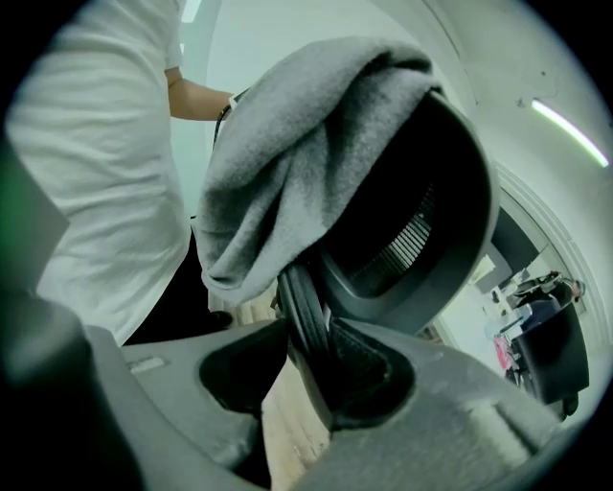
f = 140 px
**depth from camera for point (230, 314)
A rough figure will do.**
931 mm

